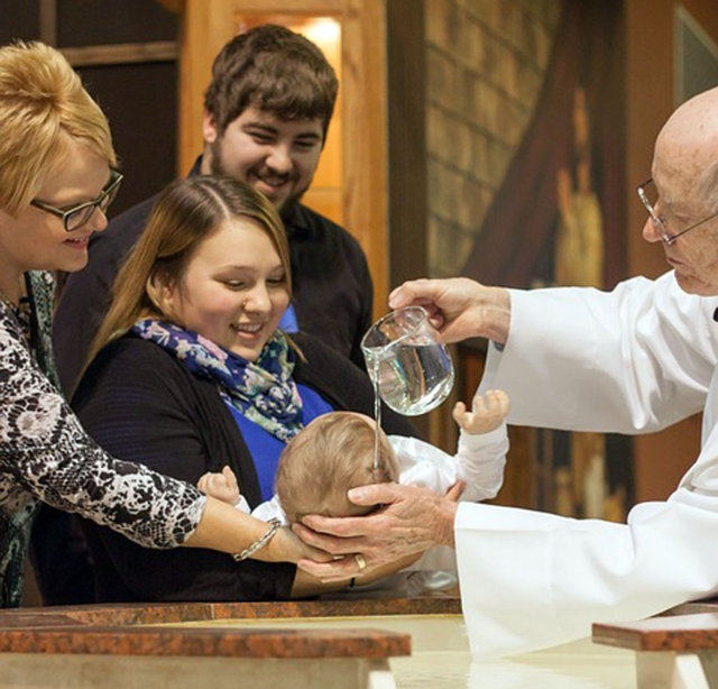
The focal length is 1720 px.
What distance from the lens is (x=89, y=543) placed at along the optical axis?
3.21 m

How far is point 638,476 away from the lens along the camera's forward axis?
9242 mm

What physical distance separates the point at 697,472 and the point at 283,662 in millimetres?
959

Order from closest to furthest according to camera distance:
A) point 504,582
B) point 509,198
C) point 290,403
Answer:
point 504,582
point 290,403
point 509,198

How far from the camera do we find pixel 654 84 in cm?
938

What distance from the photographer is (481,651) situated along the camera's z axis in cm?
273

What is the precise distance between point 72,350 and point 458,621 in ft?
3.63

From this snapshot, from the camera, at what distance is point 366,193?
18.9 feet

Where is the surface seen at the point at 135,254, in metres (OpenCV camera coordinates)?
(-0.44, -0.18, 3.40)

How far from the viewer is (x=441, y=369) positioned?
321 cm

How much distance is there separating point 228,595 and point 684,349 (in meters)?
1.18

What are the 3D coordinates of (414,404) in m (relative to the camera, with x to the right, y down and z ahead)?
(0.10, 0.11, 3.23)

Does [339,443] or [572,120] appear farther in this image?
[572,120]

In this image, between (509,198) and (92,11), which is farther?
(509,198)

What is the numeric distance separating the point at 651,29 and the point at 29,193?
710cm

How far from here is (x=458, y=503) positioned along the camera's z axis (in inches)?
118

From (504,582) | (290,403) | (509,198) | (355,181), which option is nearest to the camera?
(504,582)

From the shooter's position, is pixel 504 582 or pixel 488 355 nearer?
pixel 504 582

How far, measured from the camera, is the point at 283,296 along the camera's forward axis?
11.1ft

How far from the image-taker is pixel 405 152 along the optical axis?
649cm

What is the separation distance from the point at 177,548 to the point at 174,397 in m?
0.31

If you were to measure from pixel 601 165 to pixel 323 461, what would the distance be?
6641 mm

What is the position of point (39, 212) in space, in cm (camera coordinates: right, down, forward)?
(-54, -22, 289)
